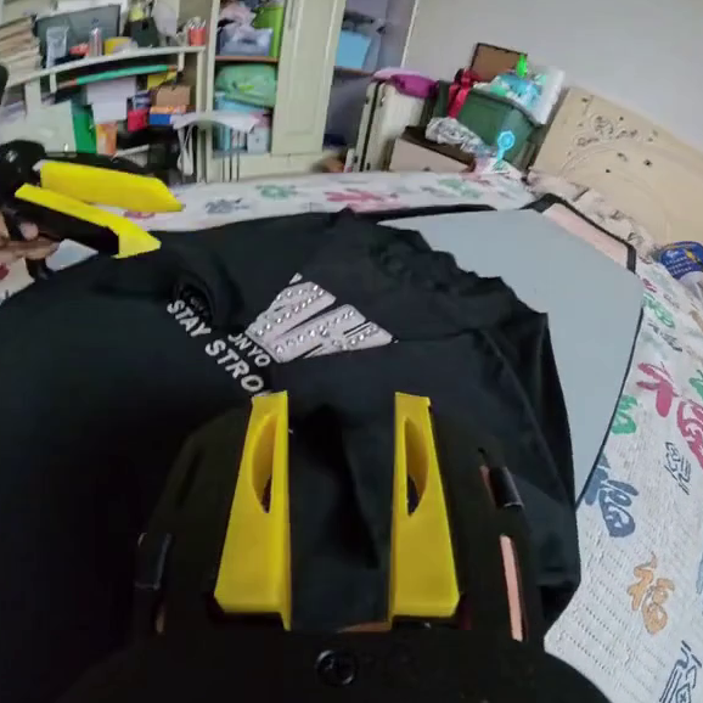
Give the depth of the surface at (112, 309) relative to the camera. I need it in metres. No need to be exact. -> 0.41 metres.
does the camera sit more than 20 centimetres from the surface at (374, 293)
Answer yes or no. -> Yes.
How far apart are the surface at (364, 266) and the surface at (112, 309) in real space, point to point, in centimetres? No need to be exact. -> 41 centimetres.
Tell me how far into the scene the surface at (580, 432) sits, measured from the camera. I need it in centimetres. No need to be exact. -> 42 centimetres.
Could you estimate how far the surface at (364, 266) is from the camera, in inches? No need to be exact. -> 24 inches.
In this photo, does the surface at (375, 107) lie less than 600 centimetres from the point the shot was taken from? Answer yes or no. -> Yes.
